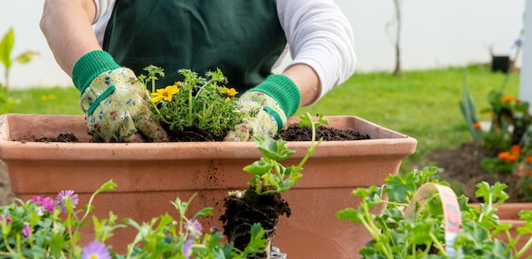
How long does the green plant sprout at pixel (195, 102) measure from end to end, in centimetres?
~17.9 centimetres

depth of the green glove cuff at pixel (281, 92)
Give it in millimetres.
~1700 millimetres

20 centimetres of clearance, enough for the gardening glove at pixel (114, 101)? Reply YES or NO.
YES

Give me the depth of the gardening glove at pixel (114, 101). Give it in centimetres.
~156.9 centimetres

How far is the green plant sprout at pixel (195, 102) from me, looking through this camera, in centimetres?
~157.2 centimetres

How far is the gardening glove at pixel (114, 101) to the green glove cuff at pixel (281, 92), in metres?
~0.299 metres

